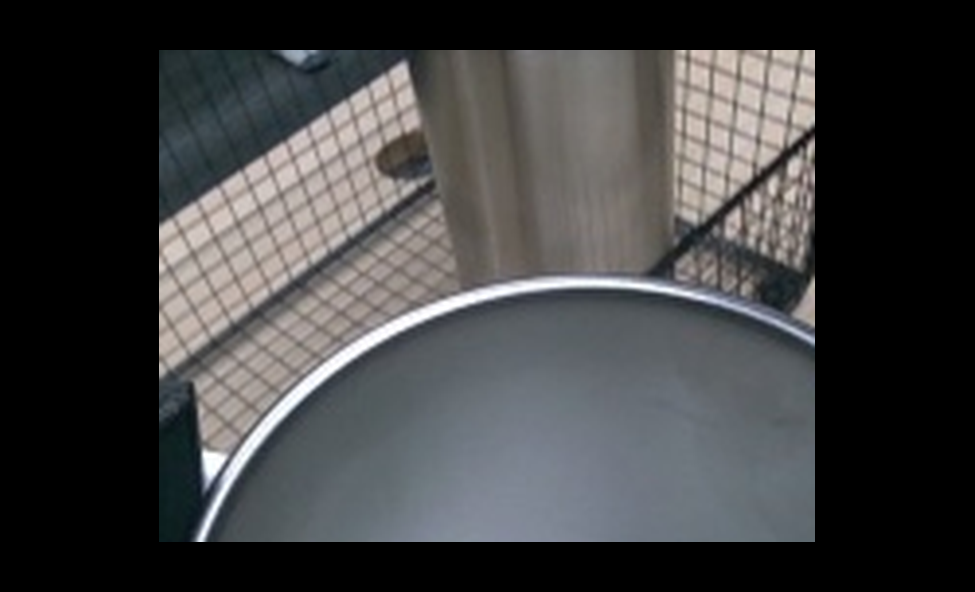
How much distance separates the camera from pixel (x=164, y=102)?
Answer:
178.1 centimeters
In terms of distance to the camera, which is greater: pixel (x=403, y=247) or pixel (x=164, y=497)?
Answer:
pixel (x=403, y=247)
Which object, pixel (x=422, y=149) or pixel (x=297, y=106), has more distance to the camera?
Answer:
pixel (x=297, y=106)
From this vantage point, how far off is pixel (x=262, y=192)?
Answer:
50.7 centimeters
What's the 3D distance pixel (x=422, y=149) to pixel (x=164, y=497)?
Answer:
44.3 centimeters
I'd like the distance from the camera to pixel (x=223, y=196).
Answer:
50.9 centimeters
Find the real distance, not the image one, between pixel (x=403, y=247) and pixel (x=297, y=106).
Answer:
139.0 centimeters
